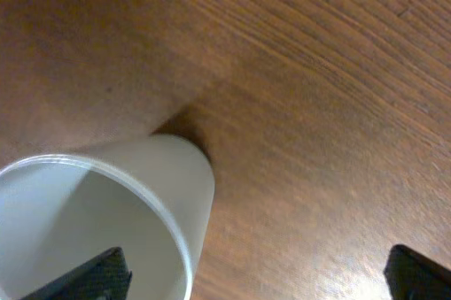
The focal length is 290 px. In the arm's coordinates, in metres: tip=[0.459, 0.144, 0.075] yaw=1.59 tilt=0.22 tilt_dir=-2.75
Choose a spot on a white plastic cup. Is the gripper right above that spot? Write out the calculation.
White plastic cup: pixel (154, 195)
Spot straight below the gripper: (269, 182)
Gap right in the picture ~ -0.034 m
Gap up in the picture ~ 0.021 m, after correcting for the viewing angle (in raw pixels, the point is below the landing spot)
Picture right, in the arm's axes = (cos(yaw), sin(yaw)) = (cos(1.59), sin(1.59)) = (-0.019, 1.000)
Picture up, in the arm's axes = (-sin(yaw), cos(yaw)) = (-1.000, -0.019)
Move = gap right * picture right + gap up * picture up = -0.034 * (-0.019, 1.000) + 0.021 * (-1.000, -0.019) = (-0.020, -0.034) m
Target = tip + move = (0.459, 0.144) + (-0.020, -0.034) = (0.439, 0.110) m
Distance to move = sqrt((-0.020)**2 + (-0.034)**2) = 0.039 m
Lined up (within 0.02 m)? 0.039 >= 0.02, so no
